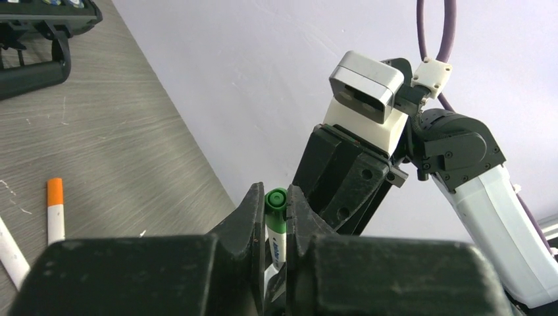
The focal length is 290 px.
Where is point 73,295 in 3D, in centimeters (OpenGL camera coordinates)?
(-2.2, -1.5, -3.0)

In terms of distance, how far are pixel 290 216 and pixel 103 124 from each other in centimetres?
39.4

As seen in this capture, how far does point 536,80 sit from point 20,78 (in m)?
0.825

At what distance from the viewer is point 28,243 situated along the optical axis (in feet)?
0.820

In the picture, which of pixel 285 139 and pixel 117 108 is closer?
pixel 117 108

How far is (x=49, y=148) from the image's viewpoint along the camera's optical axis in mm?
308

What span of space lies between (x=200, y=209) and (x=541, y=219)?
74.2 centimetres

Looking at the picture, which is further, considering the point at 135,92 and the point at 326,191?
the point at 135,92

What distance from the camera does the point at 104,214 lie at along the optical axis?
33.3cm

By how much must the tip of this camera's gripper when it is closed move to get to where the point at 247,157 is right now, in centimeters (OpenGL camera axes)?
(-7.0, 2.4, -51.5)

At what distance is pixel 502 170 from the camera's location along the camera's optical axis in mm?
277

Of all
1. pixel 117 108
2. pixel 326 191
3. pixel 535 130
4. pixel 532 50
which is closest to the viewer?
pixel 326 191

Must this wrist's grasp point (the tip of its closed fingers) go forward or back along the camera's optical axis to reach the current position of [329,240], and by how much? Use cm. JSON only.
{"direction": "back", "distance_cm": 11.1}

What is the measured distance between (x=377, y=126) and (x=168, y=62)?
0.552m

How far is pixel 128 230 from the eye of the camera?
35.3cm

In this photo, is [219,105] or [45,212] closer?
[45,212]

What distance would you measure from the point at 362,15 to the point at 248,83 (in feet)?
0.880

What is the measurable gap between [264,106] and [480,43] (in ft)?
1.468

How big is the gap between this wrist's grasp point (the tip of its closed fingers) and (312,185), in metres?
0.070

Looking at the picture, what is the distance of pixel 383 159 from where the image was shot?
0.200 metres

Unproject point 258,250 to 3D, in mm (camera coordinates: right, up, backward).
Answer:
(-7, -33, -104)

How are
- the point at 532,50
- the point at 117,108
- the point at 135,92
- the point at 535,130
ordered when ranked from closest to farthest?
the point at 117,108
the point at 135,92
the point at 532,50
the point at 535,130

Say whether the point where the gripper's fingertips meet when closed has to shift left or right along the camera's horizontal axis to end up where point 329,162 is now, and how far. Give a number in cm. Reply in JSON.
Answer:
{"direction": "right", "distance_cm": 3.9}

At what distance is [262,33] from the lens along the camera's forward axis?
58.9cm

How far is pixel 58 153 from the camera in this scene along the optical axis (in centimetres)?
31.5

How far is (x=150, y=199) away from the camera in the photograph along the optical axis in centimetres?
41.3

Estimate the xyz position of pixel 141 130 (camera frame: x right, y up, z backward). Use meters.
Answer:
(-0.228, 0.048, -0.468)
